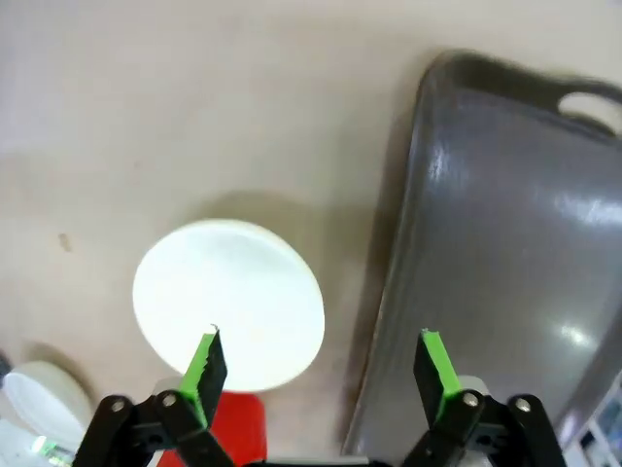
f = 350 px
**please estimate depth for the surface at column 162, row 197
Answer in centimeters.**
21.3

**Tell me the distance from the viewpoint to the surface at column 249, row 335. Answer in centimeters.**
18.7

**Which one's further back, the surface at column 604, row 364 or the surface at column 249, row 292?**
surface at column 604, row 364

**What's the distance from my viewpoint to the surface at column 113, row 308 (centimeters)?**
24.9

